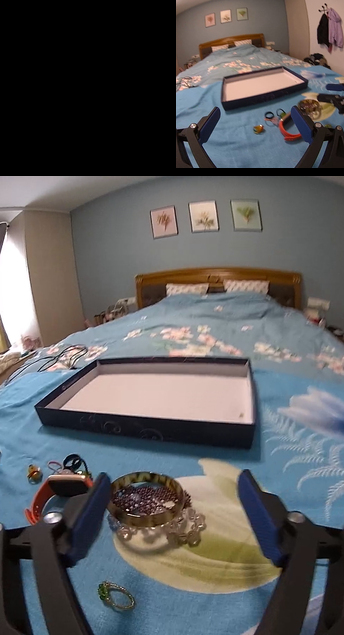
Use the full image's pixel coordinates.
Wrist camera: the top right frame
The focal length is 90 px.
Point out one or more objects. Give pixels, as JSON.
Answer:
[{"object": "small yellow-green ring", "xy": [258, 129]}]

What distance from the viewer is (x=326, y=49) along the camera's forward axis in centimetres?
125.3

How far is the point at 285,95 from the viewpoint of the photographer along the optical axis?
0.890 ft

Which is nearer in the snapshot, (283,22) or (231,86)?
(231,86)

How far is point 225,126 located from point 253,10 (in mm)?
2667

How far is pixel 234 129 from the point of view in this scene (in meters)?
0.17

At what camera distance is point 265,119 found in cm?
19.6

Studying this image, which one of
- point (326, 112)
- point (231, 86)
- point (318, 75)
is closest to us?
point (326, 112)

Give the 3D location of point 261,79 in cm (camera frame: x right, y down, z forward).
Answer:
(0.4, -2.1, 38.5)

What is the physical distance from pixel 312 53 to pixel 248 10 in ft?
6.60

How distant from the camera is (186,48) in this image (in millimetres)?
1718

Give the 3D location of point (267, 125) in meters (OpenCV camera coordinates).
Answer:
(0.017, 0.093, 0.180)

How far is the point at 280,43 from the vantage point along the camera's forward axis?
243.3 cm

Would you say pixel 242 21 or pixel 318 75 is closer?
pixel 318 75

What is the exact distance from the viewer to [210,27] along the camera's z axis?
67.40 inches

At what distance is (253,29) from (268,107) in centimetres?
240.3

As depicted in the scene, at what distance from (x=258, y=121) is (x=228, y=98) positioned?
0.13 m

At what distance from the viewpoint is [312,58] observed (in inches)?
58.53
